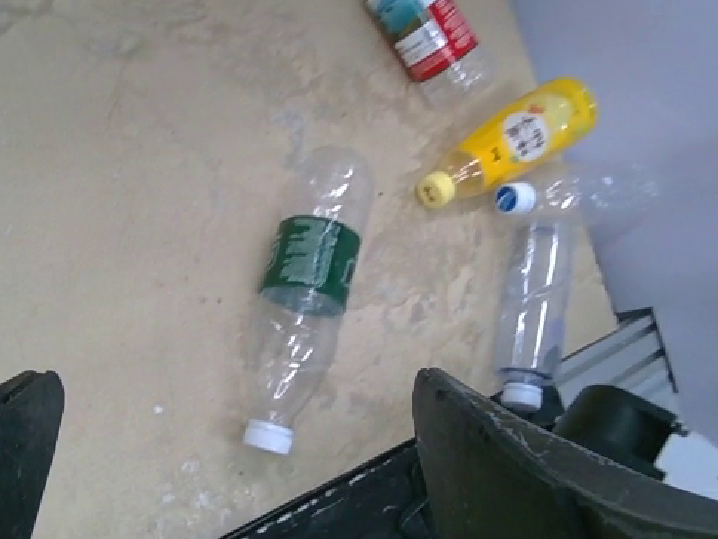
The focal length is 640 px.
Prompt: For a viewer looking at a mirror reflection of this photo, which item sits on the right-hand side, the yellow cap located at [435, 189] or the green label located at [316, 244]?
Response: the green label

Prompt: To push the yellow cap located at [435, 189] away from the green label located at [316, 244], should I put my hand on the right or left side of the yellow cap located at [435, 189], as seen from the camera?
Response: left

